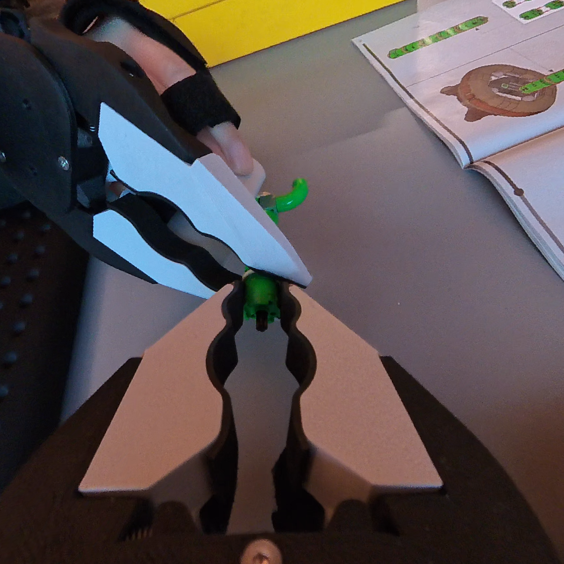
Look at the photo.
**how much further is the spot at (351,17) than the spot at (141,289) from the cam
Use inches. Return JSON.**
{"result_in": 5}

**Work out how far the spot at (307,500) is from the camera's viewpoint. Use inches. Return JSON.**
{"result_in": 6}

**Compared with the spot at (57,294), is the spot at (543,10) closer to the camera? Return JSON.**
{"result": false}

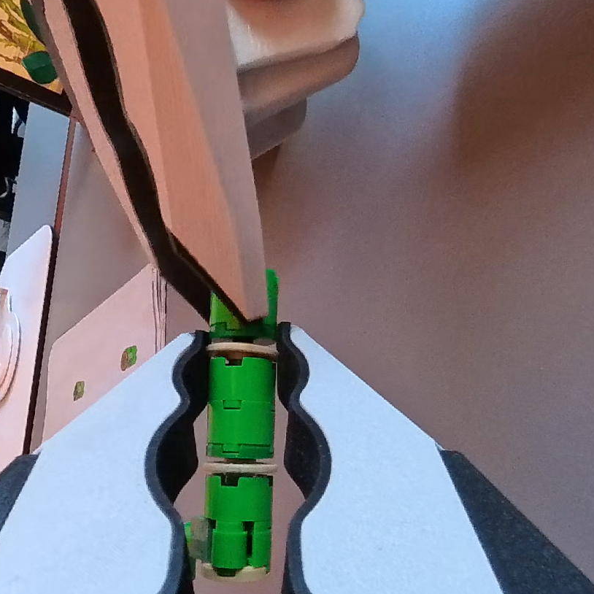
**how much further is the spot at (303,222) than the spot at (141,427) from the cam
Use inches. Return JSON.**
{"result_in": 6}

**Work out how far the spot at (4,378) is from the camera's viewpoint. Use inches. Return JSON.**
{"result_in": 19}

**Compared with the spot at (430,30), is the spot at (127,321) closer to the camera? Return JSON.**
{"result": false}

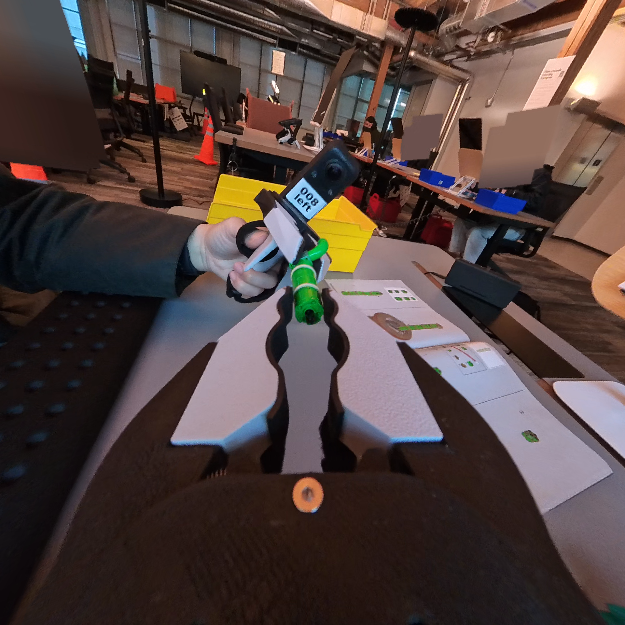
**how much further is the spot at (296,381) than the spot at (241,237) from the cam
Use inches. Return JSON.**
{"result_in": 2}

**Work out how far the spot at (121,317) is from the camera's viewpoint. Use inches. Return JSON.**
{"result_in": 11}

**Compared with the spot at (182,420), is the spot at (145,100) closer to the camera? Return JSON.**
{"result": false}

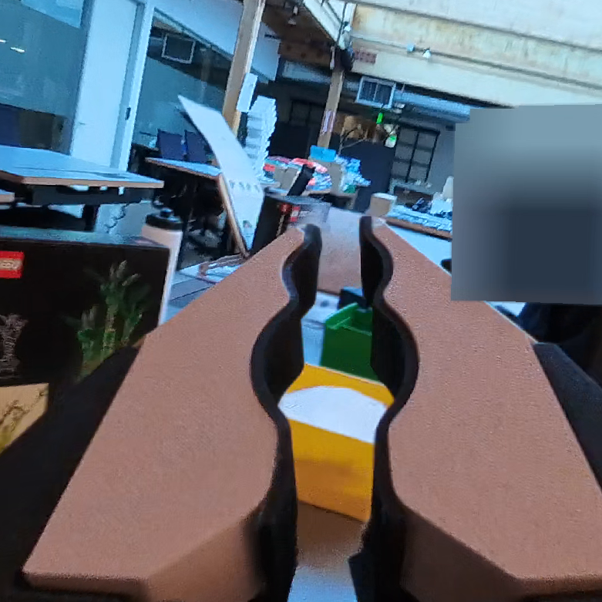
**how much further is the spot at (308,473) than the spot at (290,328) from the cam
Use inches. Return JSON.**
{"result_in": 25}

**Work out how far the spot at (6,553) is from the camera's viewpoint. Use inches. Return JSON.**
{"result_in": 3}

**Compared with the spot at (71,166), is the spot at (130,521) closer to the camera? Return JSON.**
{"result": true}

